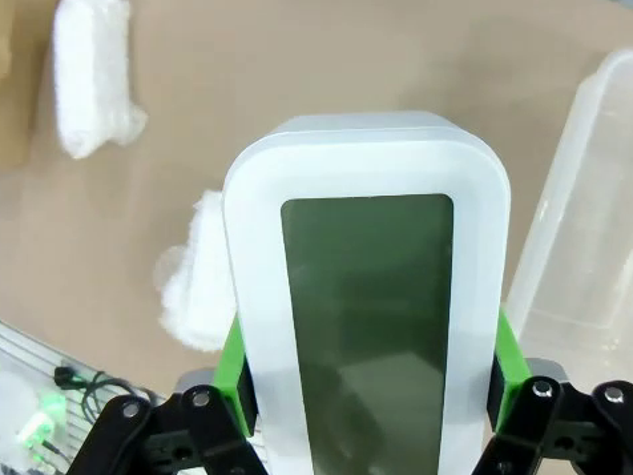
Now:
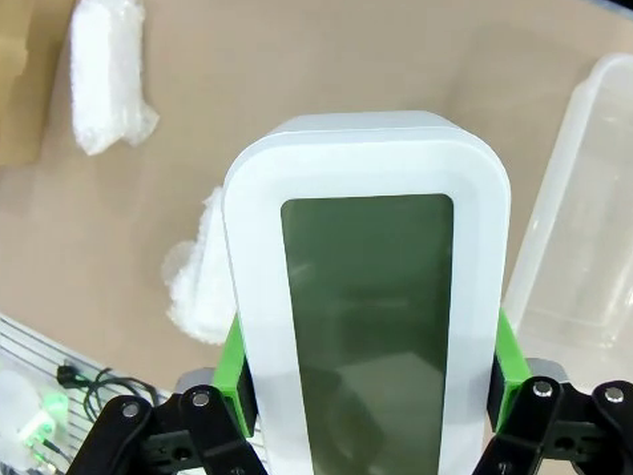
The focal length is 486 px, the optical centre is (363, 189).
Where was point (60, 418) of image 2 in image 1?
[59, 419]
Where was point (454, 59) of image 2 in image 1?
[454, 53]
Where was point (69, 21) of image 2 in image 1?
[53, 20]
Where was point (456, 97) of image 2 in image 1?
[457, 93]
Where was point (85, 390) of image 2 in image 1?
[83, 391]
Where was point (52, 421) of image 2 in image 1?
[51, 421]
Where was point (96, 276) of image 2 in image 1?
[88, 280]
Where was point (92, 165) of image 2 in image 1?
[82, 167]
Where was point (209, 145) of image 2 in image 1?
[199, 145]
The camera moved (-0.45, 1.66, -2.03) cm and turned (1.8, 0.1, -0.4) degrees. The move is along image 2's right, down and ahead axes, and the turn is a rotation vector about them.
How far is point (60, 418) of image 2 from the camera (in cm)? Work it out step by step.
Match in image 1: (59, 419)
Lens distortion: too large to triangulate
Estimated depth ≈ 69.0 cm
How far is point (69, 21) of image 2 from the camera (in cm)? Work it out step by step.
Match in image 1: (53, 20)
Lens distortion: too large to triangulate
Estimated depth ≈ 50.6 cm
